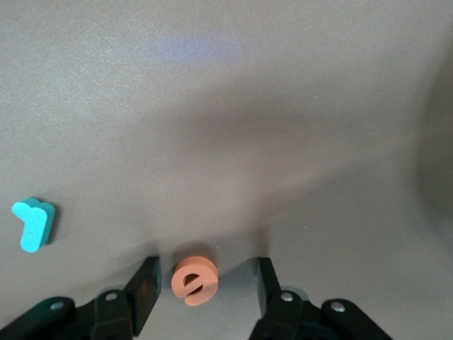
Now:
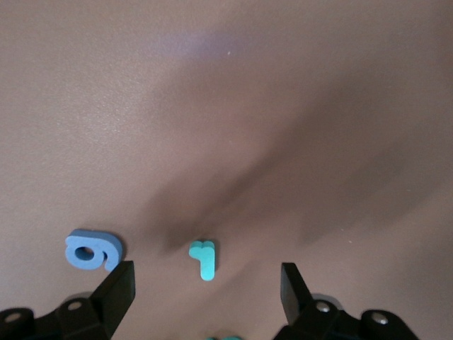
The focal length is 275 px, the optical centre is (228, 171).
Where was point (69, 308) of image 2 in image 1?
on the gripper
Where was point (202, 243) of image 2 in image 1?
[39, 203]
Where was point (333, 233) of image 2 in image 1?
[206, 248]
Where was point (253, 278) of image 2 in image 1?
[95, 269]
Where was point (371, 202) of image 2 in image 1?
[261, 227]
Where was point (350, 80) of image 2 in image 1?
[277, 71]
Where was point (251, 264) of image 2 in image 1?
[96, 251]
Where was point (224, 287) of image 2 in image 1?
[54, 269]
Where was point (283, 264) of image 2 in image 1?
on the gripper
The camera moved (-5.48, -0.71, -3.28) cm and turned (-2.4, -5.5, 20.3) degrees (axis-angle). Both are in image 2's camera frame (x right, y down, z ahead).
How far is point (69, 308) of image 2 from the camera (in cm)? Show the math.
In image 1: it moves with the camera, so can't triangulate
Depth ≈ 10.4 cm
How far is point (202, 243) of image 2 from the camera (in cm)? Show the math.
In image 1: (39, 203)
Lens distortion: small
Corrected for the turn = (39, 203) rotated by (2.4, 5.5, -20.3) degrees = (95, 245)
Shift in x = 95 - 202 = -107 px
Pixels from centre = 95 - 228 = -133 px
Depth = (focal length * move right - pixels from centre * move ahead) / shift = (275 * (-5.48) - (-133) * (-3.28)) / (-107) = (-1507 - 436.24) / (-107) = -1943.24 / (-107) = 18.2 cm
